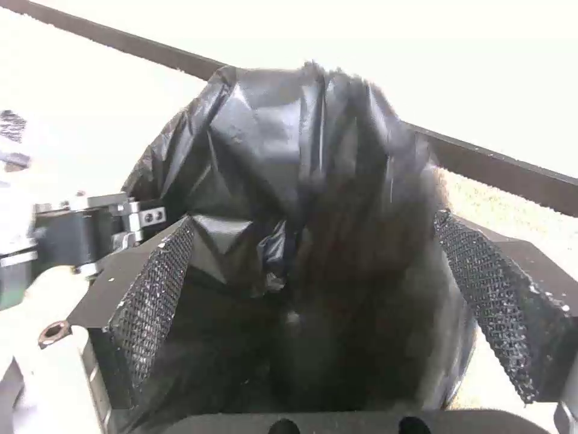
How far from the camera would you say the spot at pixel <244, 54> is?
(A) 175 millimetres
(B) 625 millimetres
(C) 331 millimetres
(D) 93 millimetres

B

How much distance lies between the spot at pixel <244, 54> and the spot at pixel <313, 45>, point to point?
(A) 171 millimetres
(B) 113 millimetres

A

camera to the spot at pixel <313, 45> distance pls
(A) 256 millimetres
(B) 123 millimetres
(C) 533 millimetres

C

